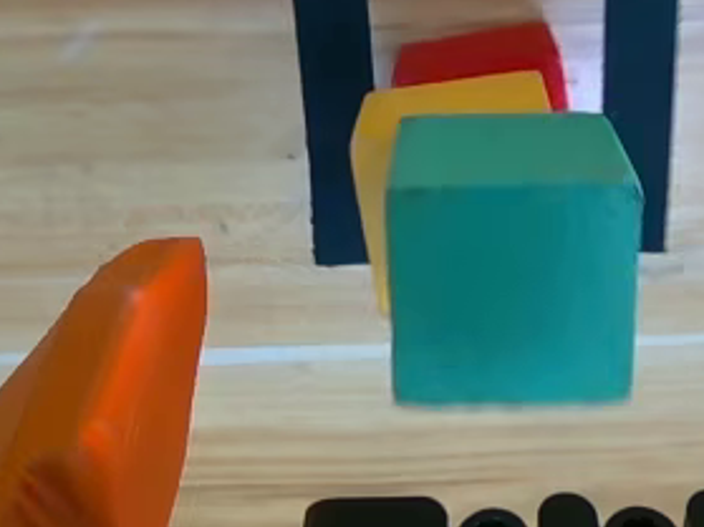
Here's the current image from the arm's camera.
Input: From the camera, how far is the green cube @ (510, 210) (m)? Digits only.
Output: 0.155
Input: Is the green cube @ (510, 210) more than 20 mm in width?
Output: Yes.
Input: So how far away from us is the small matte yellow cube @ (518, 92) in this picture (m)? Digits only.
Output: 0.215
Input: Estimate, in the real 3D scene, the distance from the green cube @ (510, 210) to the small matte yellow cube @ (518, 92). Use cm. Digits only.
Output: 6.5
